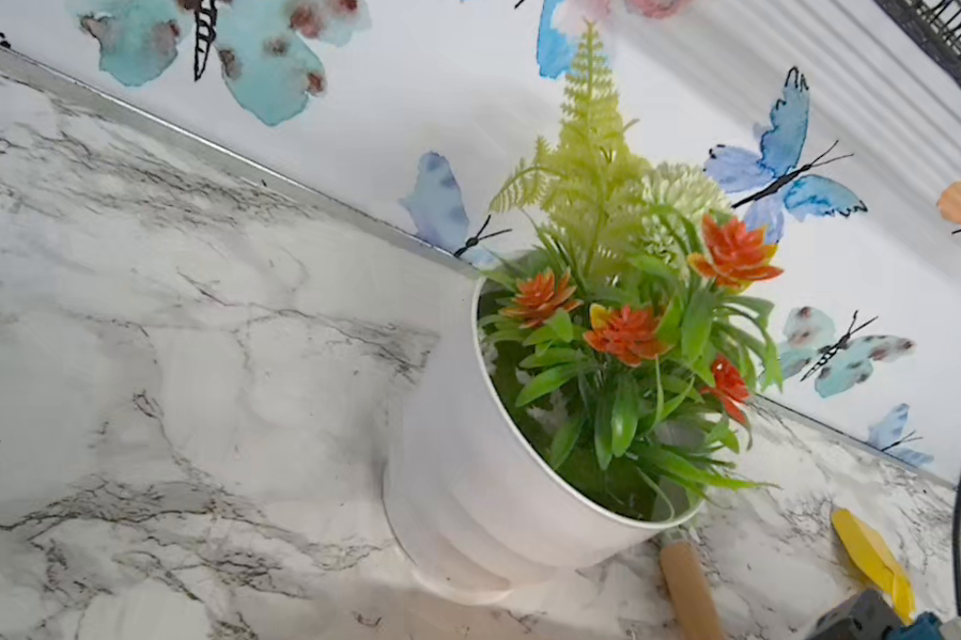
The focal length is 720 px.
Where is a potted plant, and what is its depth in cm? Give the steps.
Pixel: (567, 436)
Endpoints: (473, 290), (743, 403)
Apparent size = √((743 - 473)² + (403 - 290)²) = 293 px
Physical size ≈ 11.5 cm
Depth = focal length · physical size / apparent size = 720 · 11.5 / 293 = 28.3 cm
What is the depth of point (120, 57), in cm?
39.7
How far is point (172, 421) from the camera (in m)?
0.31
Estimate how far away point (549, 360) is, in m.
0.28
